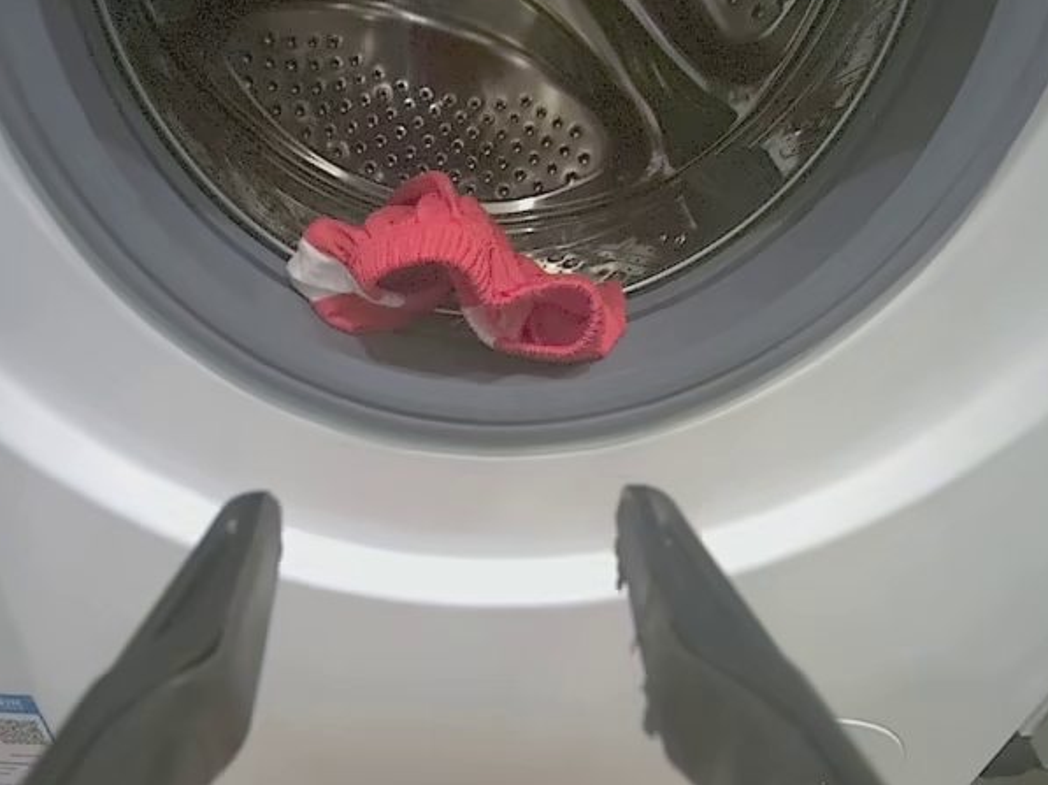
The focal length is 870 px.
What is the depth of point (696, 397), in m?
0.342
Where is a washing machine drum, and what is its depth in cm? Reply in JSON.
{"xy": [692, 16], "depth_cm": 59.5}
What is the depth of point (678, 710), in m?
0.088
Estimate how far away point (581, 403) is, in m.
0.347
